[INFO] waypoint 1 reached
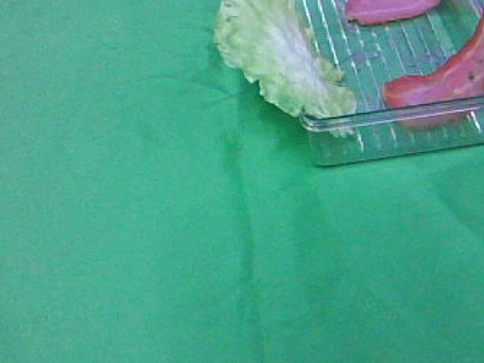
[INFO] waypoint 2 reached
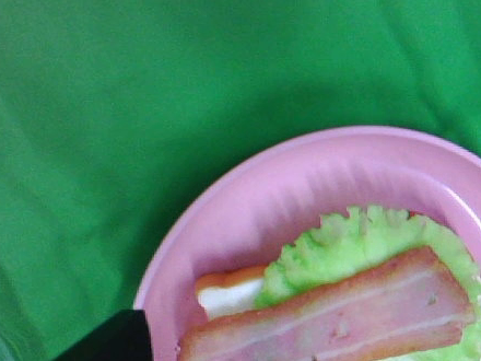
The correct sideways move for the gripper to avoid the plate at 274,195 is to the right.
